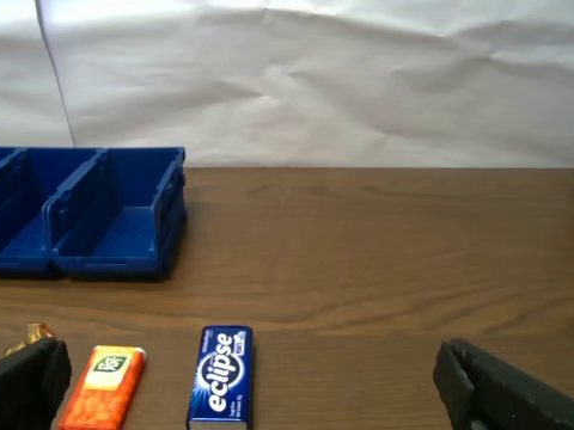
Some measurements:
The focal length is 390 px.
[request] Please tell me the depth of pixel column 35, row 270 as seen from the camera. (Unit: mm)
[reply] about 346 millimetres
[request] Please tell me the depth of pixel column 456, row 62 as seen from the camera. (Unit: mm)
[reply] about 556 millimetres
[request] Please tell me the depth of pixel column 230, row 116 as seen from the camera. (Unit: mm)
[reply] about 570 millimetres
[request] Please tell me the depth of pixel column 261, row 271 as seen from the camera. (Unit: mm)
[reply] about 394 millimetres
[request] Please tell me the depth of pixel column 232, row 135 as seen from the camera. (Unit: mm)
[reply] about 586 millimetres
[request] Please tell me the depth of pixel column 421, row 294 as seen from the camera. (Unit: mm)
[reply] about 374 millimetres
